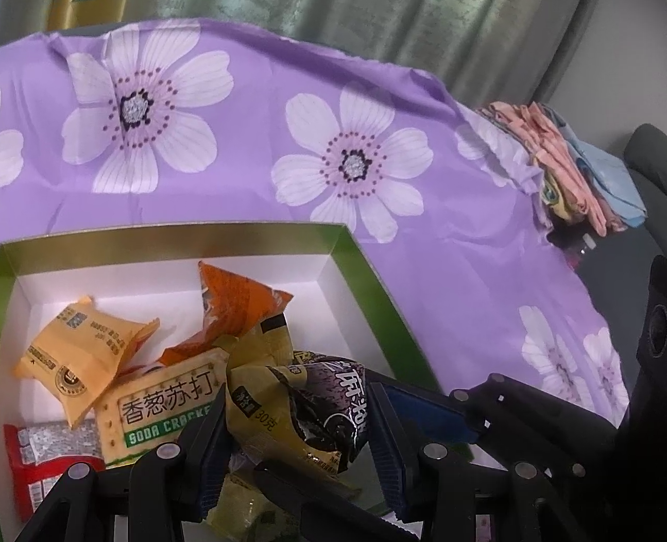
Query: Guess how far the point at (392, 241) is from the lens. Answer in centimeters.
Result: about 39.4 centimeters
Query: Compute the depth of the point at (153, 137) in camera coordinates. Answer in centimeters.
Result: about 31.2 centimeters
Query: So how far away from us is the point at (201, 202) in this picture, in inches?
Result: about 13.5 inches
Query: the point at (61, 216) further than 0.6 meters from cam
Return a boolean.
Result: false
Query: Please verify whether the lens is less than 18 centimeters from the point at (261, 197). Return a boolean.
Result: false
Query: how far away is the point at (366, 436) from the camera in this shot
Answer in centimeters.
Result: about 9.5 centimeters
